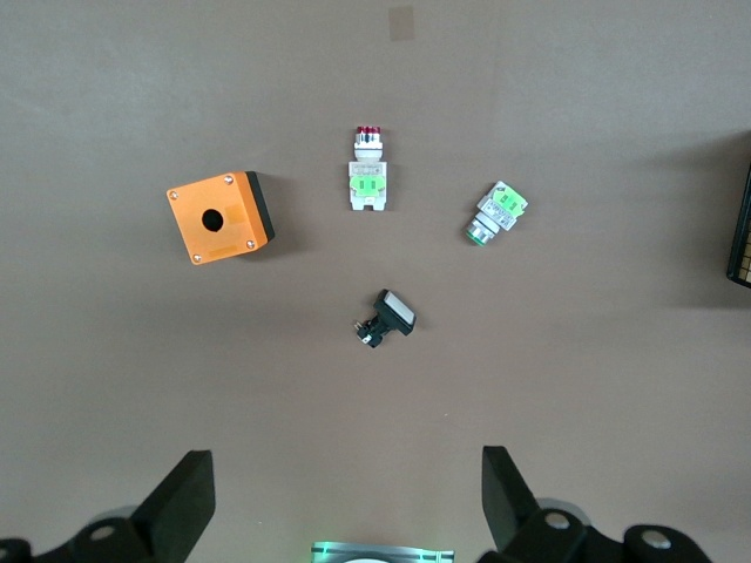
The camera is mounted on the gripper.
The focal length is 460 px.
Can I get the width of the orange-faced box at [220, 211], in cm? Somewhere near 8.8 centimeters.
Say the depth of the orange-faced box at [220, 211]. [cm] 43.4 centimeters from the camera.
